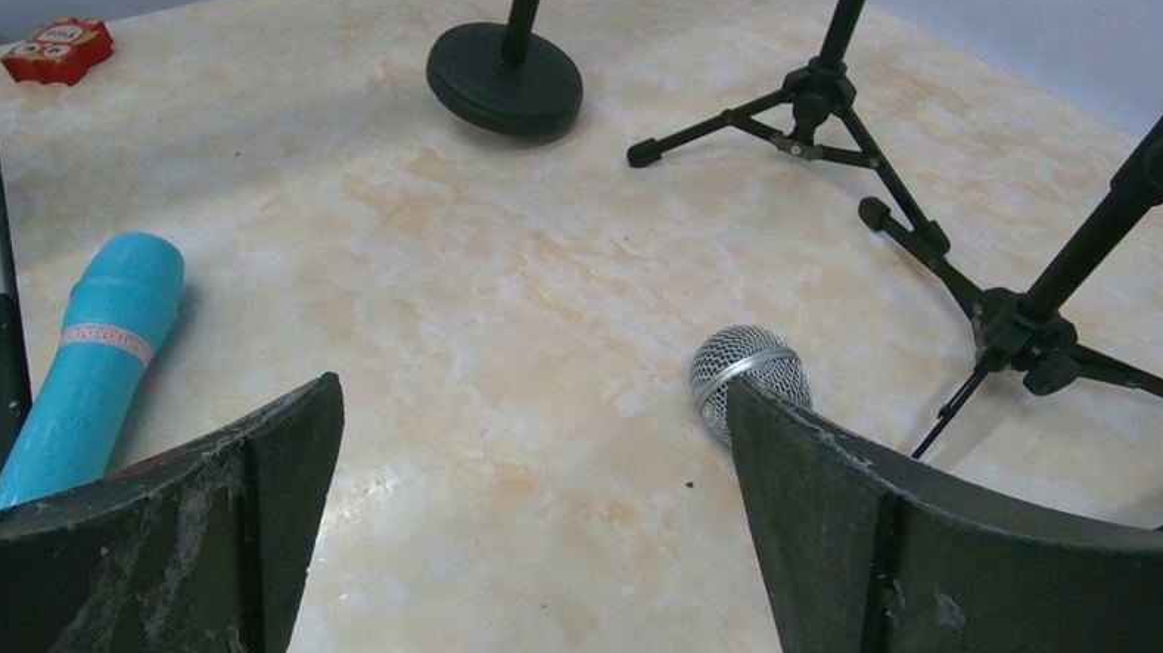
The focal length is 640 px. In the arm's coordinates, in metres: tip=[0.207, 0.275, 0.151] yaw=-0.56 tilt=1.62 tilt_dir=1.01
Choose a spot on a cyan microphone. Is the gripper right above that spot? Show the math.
Cyan microphone: at (127, 291)
Spot straight below the gripper: (528, 597)
Gap right in the picture ≈ -0.193 m
Gap up in the picture ≈ 0.122 m
Picture right, in the arm's axes = (cos(yaw), sin(yaw)) = (cos(-0.56), sin(-0.56)) = (0.847, -0.531)
Picture up, in the arm's axes = (-sin(yaw), cos(yaw)) = (0.531, 0.847)
Move = gap right * picture right + gap up * picture up = -0.193 * (0.847, -0.531) + 0.122 * (0.531, 0.847) = (-0.099, 0.206) m
Goal = tip + move = (0.207, 0.275) + (-0.099, 0.206) = (0.108, 0.481) m
Length of the move = sqrt((-0.099)^2 + 0.206^2) = 0.229 m
Lined up (within 0.02 m)? 0.229 >= 0.02, so no
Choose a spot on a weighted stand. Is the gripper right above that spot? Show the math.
Weighted stand: at (506, 78)
Spot straight below the gripper: (528, 597)
Gap right in the picture ≈ -0.022 m
Gap up in the picture ≈ 0.316 m
Picture right, in the arm's axes = (cos(yaw), sin(yaw)) = (cos(-0.56), sin(-0.56)) = (0.847, -0.531)
Picture up, in the arm's axes = (-sin(yaw), cos(yaw)) = (0.531, 0.847)
Move = gap right * picture right + gap up * picture up = -0.022 * (0.847, -0.531) + 0.316 * (0.531, 0.847) = (0.149, 0.279) m
Goal = tip + move = (0.207, 0.275) + (0.149, 0.279) = (0.356, 0.554) m
Length of the move = sqrt(0.149^2 + 0.279^2) = 0.316 m
Lined up (within 0.02 m)? 0.316 >= 0.02, so no
